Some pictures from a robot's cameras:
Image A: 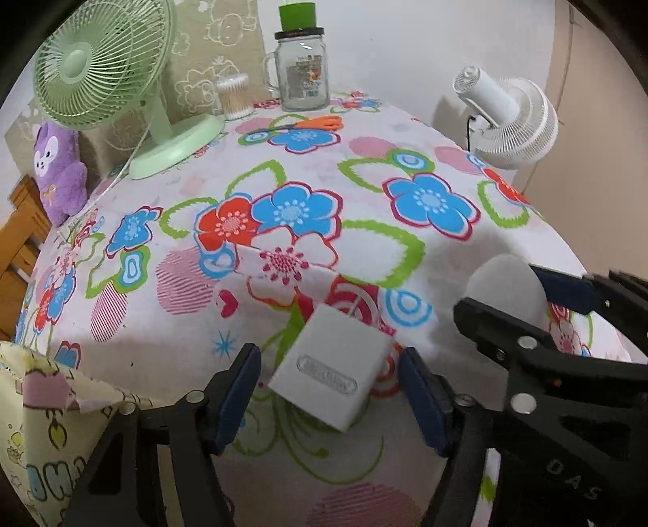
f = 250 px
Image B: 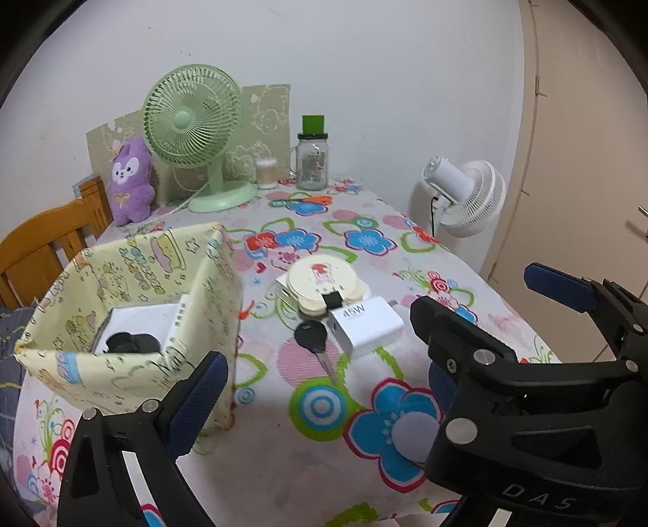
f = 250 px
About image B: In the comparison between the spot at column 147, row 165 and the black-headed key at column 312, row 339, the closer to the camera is the black-headed key at column 312, row 339.
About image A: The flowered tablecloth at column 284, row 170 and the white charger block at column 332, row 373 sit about 0.192 metres from each other.
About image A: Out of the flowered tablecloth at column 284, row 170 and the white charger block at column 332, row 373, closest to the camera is the white charger block.
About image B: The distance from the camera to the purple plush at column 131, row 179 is 0.418 metres.
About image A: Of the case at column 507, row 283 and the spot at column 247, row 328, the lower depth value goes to the case at column 507, row 283.
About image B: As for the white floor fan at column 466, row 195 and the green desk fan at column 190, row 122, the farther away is the white floor fan.
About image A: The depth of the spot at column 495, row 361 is 0.075 metres.
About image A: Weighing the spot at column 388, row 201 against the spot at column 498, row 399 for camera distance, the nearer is the spot at column 498, row 399.
